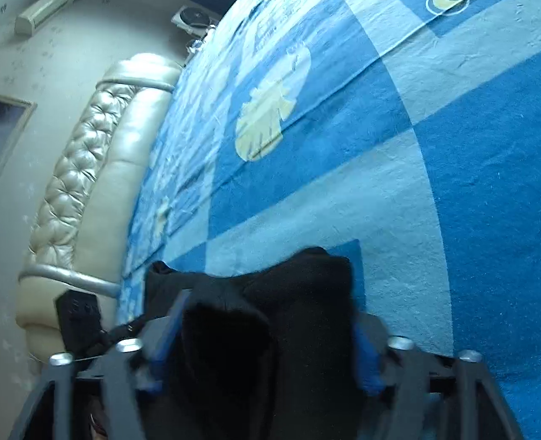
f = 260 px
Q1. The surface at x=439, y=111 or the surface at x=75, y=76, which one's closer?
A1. The surface at x=439, y=111.

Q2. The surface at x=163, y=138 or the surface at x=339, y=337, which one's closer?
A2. The surface at x=339, y=337.

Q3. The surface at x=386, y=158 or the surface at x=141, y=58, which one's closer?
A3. The surface at x=386, y=158.

